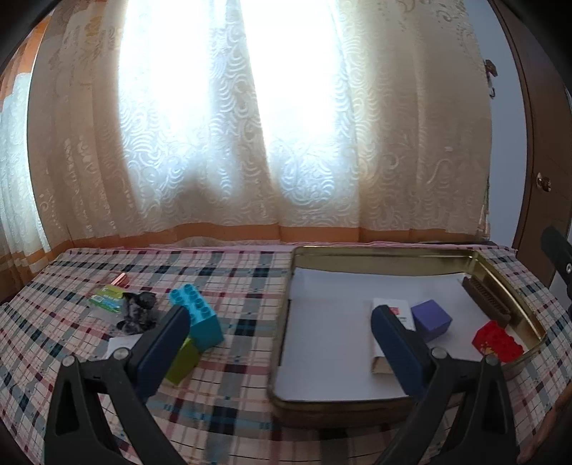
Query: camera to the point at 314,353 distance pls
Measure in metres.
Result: Estimated at 0.180 metres.
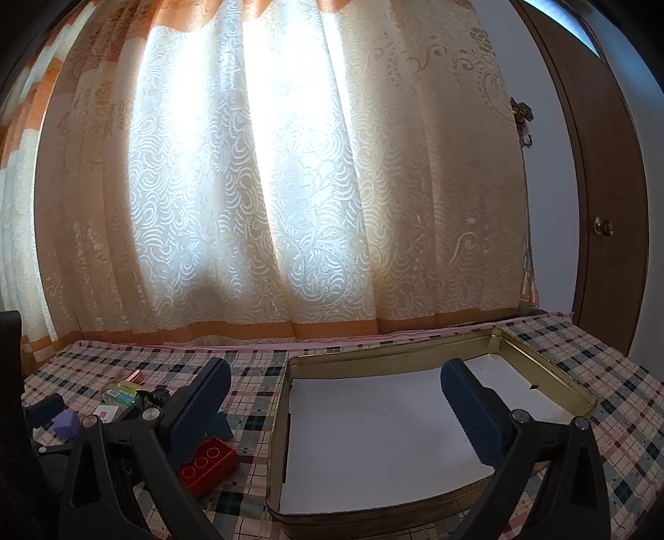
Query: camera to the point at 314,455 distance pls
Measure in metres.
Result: Estimated at 0.194 metres.
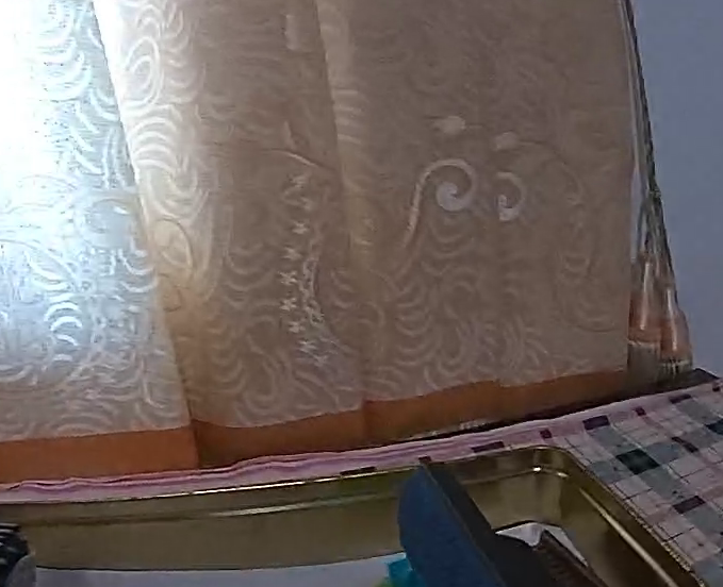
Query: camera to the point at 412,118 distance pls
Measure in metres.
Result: Estimated at 0.362 metres.
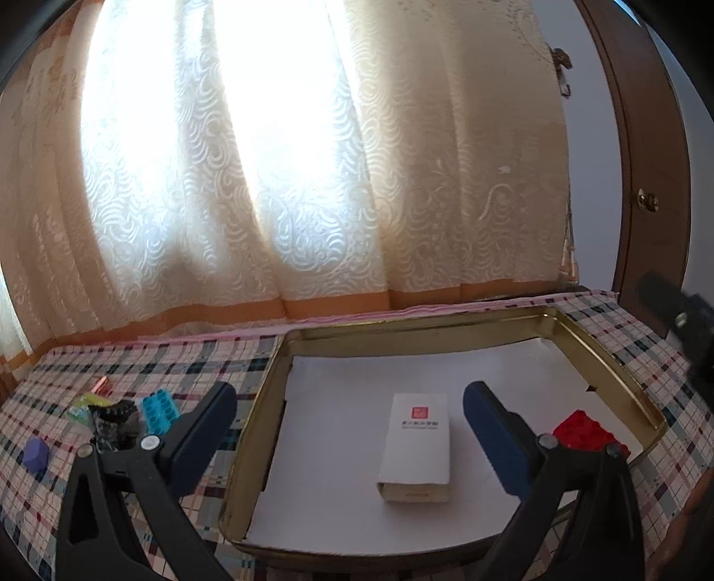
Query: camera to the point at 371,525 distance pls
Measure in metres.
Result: Estimated at 0.124 metres.
